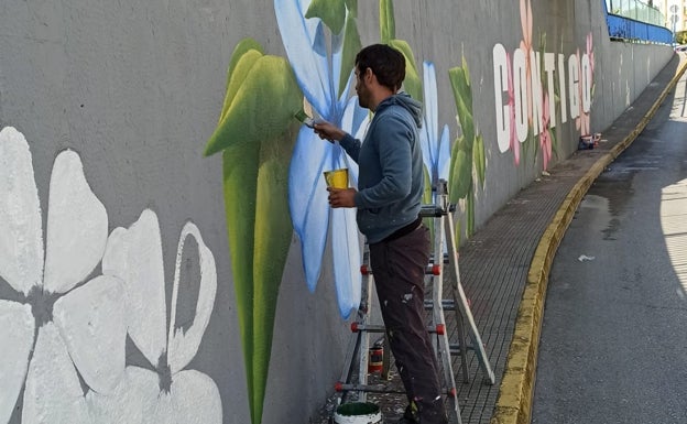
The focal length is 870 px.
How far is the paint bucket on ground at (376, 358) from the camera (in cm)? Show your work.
Edges: (376, 345), (375, 373)
Real size ≈ 16.8 cm
Apparent size = √((376 - 375)² + (373 - 345)²) = 28 px
Depth = focal length · real size / apparent size = 870 · 16.8 / 28 = 522.0 cm
